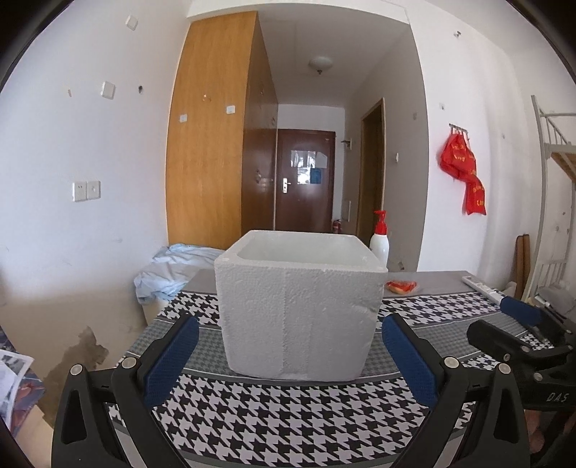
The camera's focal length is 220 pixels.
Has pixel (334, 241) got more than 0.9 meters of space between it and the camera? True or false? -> False.
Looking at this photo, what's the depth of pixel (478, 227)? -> 1.33 meters.
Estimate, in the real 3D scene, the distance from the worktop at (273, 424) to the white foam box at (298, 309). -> 0.14 meters.
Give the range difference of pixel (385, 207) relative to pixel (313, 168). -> -1.72 meters.
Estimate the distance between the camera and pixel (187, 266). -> 1.26 meters.
